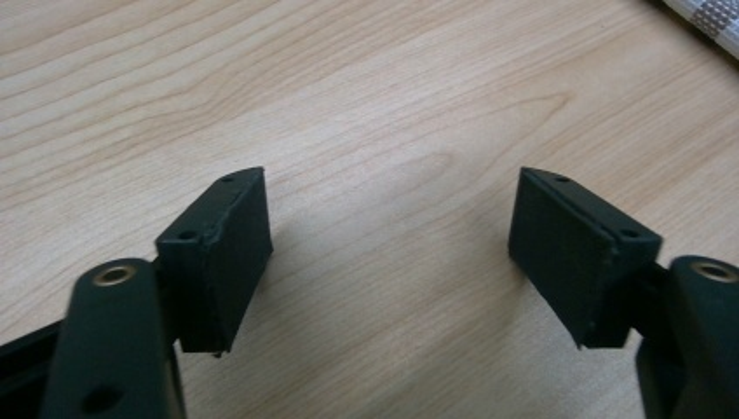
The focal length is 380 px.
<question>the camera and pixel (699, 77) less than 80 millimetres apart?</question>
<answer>No</answer>
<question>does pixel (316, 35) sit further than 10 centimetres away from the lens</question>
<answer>Yes</answer>
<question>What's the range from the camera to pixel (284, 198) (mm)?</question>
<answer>112 millimetres</answer>
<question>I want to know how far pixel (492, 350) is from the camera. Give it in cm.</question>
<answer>9.7 centimetres</answer>
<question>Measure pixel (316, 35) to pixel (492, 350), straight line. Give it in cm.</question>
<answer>12.2 centimetres</answer>
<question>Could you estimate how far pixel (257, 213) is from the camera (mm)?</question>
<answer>89 millimetres</answer>
